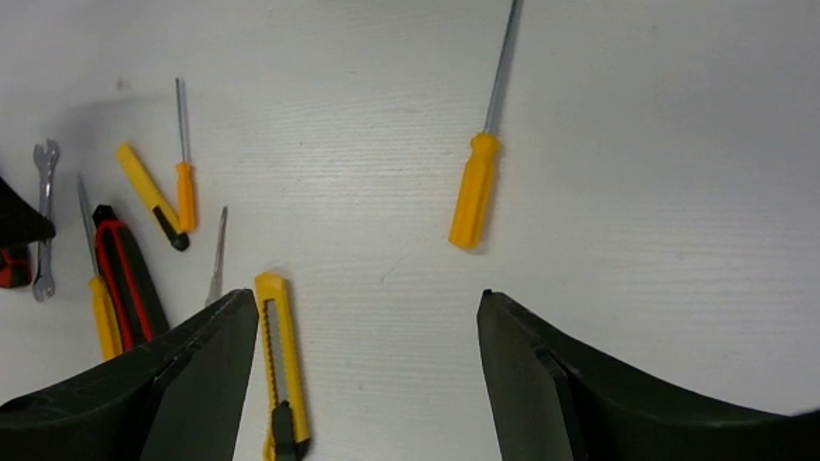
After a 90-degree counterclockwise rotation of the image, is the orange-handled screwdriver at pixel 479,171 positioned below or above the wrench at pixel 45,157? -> Above
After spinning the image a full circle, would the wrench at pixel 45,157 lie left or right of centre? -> Left
